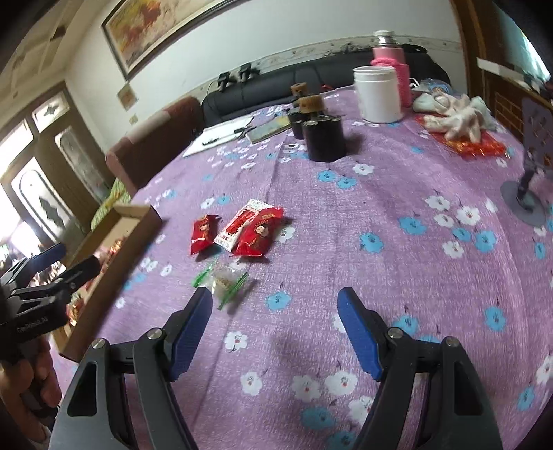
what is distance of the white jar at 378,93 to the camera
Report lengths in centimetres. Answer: about 27.8 cm
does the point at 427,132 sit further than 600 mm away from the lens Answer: no
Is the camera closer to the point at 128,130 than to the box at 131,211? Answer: no
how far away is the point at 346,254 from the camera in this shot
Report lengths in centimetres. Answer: about 17.4 cm
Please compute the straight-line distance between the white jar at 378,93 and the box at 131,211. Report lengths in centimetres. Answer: about 51.6 cm
